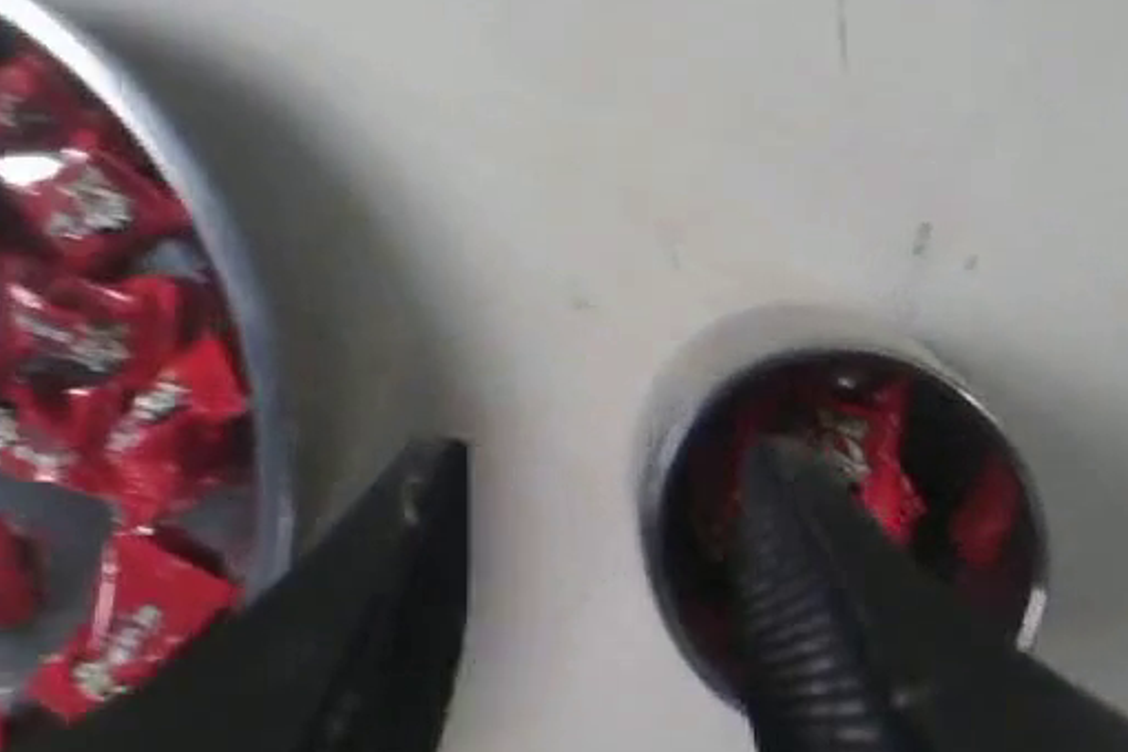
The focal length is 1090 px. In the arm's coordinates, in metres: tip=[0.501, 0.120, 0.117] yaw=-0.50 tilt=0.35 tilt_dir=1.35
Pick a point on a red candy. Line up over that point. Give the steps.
Red candy: pixel (166, 447)
Spot straight below the gripper: (659, 351)
Offset right in the image ≈ -0.108 m
Offset up in the image ≈ -0.021 m
Image right, in the arm's axes = (cos(yaw), sin(yaw)) = (cos(-0.50), sin(-0.50)) = (0.878, -0.479)
Image up, in the arm's axes = (-sin(yaw), cos(yaw)) = (0.479, 0.878)
Move = offset right * image right + offset up * image up = -0.108 * (0.878, -0.479) + (-0.021) * (0.479, 0.878) = (-0.105, 0.033) m
Target = tip + move = (0.501, 0.120) + (-0.105, 0.033) = (0.396, 0.153) m
Length of the move = sqrt((-0.105)^2 + 0.033^2) = 0.110 m
Lined up to begin with (within 0.02 m)? 0.110 >= 0.02, so no
